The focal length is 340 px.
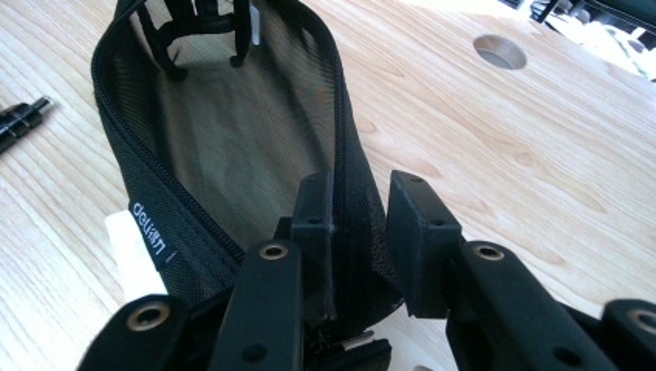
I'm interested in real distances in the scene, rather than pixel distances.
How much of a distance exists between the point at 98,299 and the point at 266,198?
0.09 m

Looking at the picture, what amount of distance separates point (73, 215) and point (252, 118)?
0.10 metres

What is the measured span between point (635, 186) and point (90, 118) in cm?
35.5

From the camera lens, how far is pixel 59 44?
220mm

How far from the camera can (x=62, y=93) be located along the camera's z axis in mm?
199

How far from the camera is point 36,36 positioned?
0.724 ft

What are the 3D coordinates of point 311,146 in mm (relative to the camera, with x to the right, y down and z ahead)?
(-9, -22, 189)

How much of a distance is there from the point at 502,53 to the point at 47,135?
35.0 centimetres

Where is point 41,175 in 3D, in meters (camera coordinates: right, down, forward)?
(-0.145, -0.005, 0.170)

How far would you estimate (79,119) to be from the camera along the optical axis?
19.1 centimetres

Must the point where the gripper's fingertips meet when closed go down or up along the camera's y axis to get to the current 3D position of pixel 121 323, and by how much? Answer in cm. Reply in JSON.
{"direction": "down", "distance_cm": 1.6}

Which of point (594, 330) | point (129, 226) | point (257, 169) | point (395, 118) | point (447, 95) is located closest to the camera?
point (594, 330)

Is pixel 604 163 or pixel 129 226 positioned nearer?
pixel 129 226

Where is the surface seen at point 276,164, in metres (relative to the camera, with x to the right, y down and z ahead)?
(-0.028, -0.011, 0.187)

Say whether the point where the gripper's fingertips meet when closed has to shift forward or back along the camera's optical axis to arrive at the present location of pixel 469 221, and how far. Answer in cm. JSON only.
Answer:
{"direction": "forward", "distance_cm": 8.2}

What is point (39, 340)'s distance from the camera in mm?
132

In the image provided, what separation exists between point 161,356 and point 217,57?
20.2 cm

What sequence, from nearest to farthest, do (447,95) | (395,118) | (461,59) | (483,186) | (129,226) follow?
1. (129,226)
2. (483,186)
3. (395,118)
4. (447,95)
5. (461,59)

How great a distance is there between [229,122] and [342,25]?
0.15 m

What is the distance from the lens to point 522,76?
282 mm

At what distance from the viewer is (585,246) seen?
0.650 ft

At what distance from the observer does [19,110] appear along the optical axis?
177mm

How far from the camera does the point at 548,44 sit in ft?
1.04

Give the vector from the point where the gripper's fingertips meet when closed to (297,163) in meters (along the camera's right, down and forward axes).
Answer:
(-0.025, -0.019, 0.075)

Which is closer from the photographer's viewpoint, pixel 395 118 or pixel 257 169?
pixel 257 169

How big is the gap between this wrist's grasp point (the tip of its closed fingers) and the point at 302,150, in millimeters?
85

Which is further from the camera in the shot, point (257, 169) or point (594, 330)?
point (257, 169)
